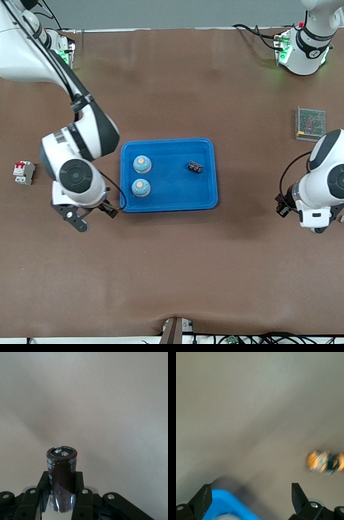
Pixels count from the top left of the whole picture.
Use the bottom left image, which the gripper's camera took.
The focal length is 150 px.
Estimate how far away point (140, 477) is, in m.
0.258
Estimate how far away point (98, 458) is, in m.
0.257
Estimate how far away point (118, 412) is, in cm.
23.5
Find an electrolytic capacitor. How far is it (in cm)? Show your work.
Position in the image: (62, 477)
Endpoints: (61, 446), (61, 512)
Size in the image = 512 − 446 = 66 px
Real size ≈ 6.6 cm
Distance from the camera = focal length × real size / size in the image = 150 × 6.6 / 66 = 15.0 cm
